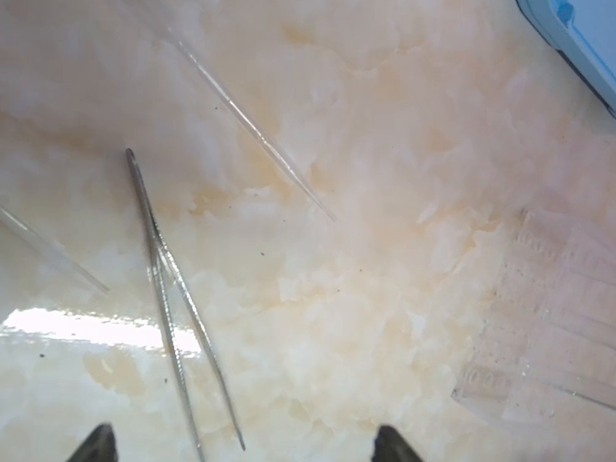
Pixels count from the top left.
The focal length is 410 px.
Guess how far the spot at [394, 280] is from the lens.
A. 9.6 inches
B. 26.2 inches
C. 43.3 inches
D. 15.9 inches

A

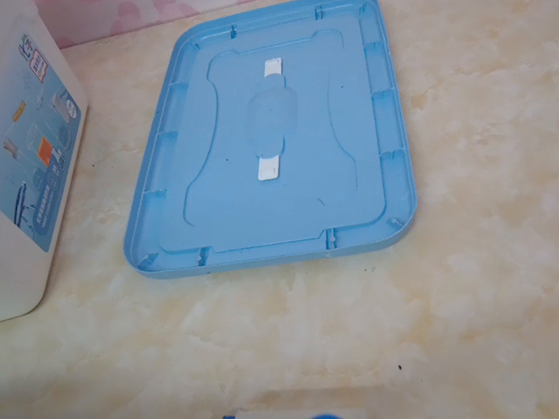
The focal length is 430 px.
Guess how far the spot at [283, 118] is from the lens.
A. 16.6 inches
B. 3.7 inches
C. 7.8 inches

A

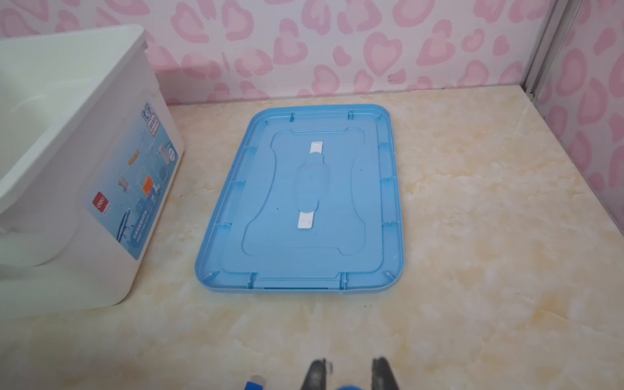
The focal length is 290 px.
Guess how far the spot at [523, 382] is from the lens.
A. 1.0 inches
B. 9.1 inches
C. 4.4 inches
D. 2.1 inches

B

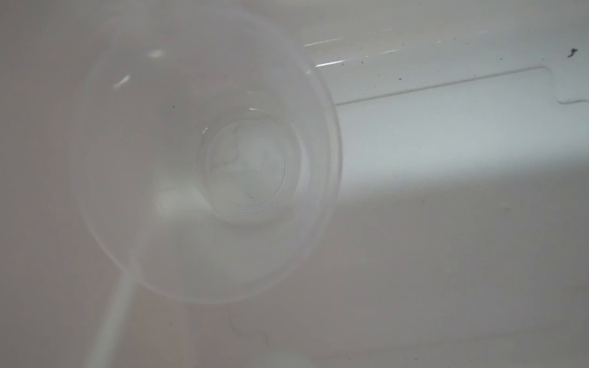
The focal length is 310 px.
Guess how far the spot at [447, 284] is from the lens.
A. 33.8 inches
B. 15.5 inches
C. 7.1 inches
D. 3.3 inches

C

